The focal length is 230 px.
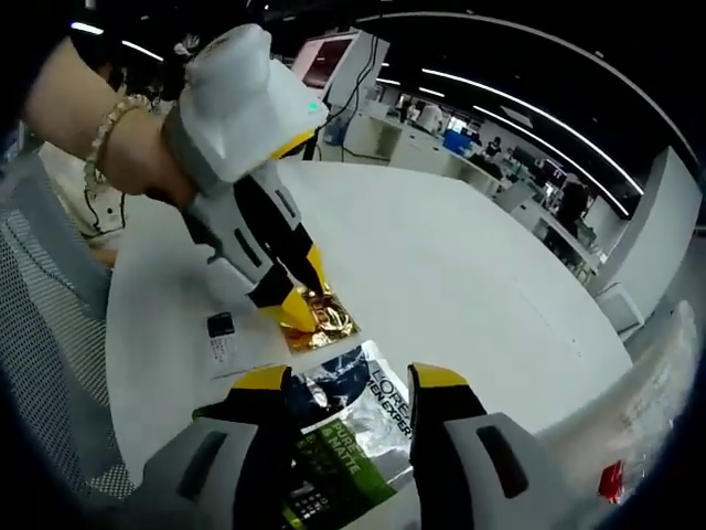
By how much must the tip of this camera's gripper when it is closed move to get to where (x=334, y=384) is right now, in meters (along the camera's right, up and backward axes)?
(-0.023, -0.034, -0.031)

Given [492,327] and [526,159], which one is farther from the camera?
[526,159]

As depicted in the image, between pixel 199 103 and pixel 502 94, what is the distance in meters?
5.473

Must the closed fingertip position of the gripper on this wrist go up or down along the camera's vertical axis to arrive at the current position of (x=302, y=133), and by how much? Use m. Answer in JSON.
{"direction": "up", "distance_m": 0.118}

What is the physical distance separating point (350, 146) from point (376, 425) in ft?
12.350

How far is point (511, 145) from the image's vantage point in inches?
146.06

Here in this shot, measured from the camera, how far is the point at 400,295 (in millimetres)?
260

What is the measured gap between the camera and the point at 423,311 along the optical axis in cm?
25.0

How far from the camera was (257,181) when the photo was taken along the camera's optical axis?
150 mm

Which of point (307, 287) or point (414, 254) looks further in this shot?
point (414, 254)

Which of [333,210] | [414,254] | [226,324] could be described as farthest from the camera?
[333,210]

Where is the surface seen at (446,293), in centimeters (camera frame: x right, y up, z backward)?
(12.6, -3.6, -28.7)

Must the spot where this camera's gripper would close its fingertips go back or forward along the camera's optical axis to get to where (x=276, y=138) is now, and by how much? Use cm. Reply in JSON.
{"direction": "back", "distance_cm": 3.7}

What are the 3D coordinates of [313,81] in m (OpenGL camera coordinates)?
(-0.100, 0.509, -0.492)

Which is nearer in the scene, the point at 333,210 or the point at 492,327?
the point at 492,327

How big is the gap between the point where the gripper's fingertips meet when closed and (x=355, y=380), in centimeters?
5.2

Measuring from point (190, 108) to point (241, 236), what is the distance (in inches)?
3.24

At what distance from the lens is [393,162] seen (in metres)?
2.777

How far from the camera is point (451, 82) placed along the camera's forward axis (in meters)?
3.677

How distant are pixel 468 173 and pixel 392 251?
101.05 inches

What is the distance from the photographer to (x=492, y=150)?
4.094 meters

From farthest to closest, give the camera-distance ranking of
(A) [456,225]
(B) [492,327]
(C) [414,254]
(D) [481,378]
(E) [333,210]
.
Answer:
(A) [456,225]
(E) [333,210]
(C) [414,254]
(B) [492,327]
(D) [481,378]

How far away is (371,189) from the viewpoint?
0.485 meters

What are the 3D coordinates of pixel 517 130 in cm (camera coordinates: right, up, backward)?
(369.1, 295.9, -349.0)

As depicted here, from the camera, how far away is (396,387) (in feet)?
0.562

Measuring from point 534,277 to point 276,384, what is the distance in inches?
22.99

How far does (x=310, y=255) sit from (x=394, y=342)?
0.111 meters
